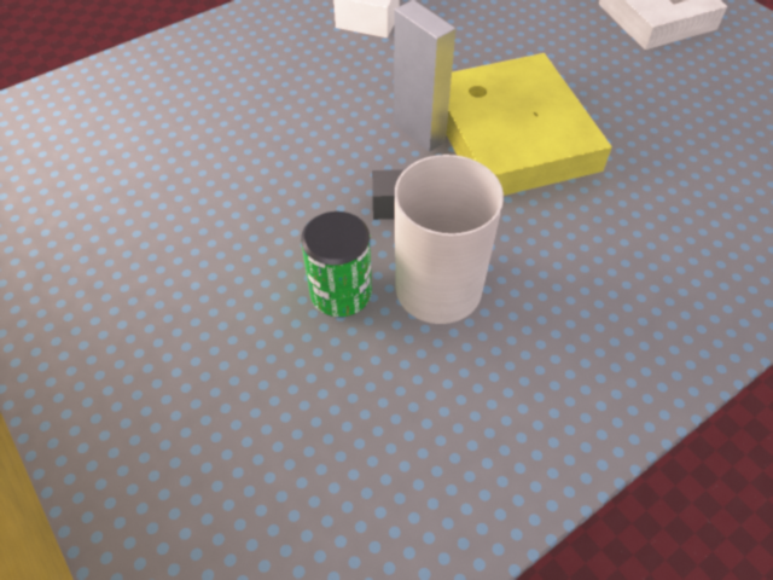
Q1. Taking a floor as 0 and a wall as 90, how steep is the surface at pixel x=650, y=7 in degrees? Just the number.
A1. 0

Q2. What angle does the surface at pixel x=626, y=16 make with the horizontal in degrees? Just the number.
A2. 90

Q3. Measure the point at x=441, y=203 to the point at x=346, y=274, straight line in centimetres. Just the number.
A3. 14.2

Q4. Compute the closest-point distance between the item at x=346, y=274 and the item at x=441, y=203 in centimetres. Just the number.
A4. 2.7

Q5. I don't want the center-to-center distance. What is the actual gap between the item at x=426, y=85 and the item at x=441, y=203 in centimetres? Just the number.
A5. 17.5

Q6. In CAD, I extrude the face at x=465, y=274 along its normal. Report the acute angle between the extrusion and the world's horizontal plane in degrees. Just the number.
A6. 1

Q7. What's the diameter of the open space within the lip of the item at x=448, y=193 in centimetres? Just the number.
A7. 10.5

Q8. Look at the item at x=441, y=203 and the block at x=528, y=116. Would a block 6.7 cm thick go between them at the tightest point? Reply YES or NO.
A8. YES

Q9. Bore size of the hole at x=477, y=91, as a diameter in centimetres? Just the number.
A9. 2.6

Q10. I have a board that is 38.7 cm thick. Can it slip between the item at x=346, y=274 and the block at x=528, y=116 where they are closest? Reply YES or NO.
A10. NO

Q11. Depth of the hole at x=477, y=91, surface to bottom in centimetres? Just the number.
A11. 1.8

